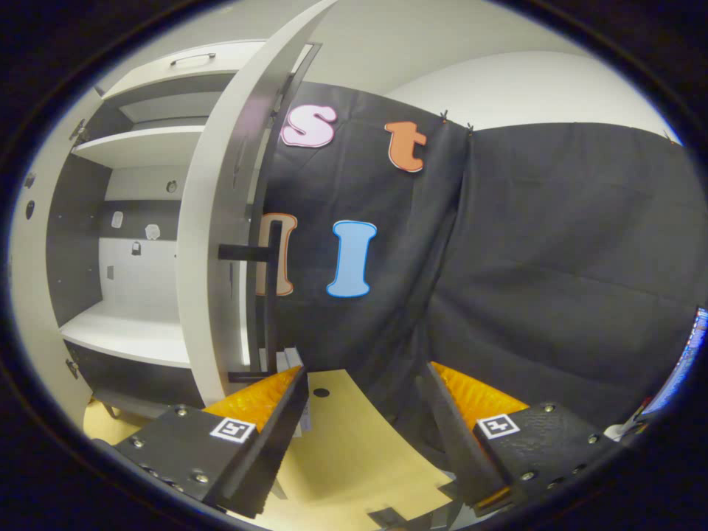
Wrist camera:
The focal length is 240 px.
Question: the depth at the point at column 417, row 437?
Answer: 96.8cm

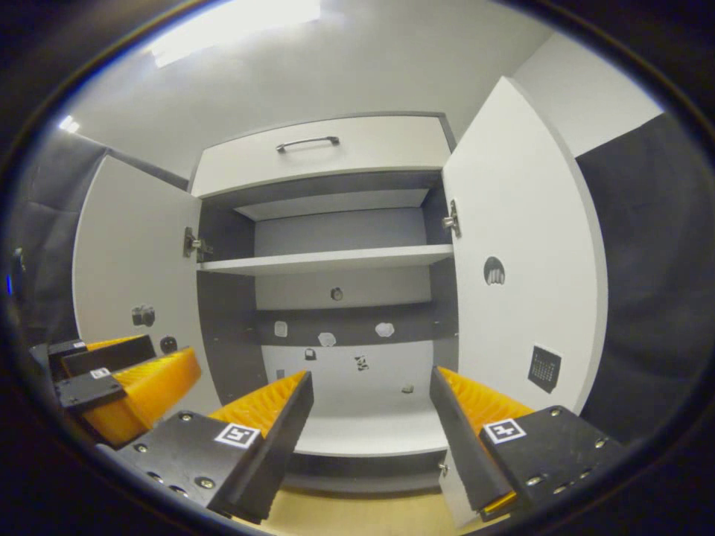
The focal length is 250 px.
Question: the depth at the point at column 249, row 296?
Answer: 55.5cm

